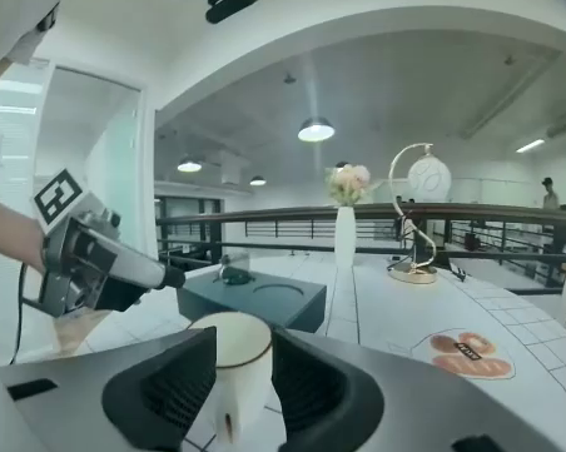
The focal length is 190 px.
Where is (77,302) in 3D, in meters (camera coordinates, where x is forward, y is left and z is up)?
(0.114, 0.207, -0.077)

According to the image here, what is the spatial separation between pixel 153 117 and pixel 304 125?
74.00 inches

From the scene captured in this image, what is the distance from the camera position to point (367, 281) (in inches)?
20.41

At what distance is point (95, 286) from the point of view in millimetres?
132

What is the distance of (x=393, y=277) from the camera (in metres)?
0.534

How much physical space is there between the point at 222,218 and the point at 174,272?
121.7 centimetres

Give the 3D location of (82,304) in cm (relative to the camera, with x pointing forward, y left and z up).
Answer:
(12.3, 21.3, -8.4)

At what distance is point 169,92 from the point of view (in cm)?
145.4

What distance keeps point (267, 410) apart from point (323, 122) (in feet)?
9.302

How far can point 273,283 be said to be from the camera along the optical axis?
0.323 m

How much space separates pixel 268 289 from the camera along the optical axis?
29.6cm

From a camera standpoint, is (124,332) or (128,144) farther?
(128,144)

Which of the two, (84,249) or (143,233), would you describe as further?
(143,233)

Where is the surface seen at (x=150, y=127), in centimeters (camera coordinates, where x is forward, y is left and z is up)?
(147.4, 124.5, 101.5)

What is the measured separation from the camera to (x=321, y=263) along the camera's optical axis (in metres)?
0.719

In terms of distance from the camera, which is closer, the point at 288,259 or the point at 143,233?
the point at 288,259

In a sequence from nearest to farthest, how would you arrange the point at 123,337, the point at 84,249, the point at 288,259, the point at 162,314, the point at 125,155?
the point at 84,249 < the point at 123,337 < the point at 162,314 < the point at 288,259 < the point at 125,155

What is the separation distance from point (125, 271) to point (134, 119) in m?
2.111

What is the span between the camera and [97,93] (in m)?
1.046

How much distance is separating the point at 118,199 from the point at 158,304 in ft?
5.393

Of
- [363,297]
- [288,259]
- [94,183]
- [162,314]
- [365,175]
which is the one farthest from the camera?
[94,183]

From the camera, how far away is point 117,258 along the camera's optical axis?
0.403 feet

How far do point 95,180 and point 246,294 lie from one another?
1907mm
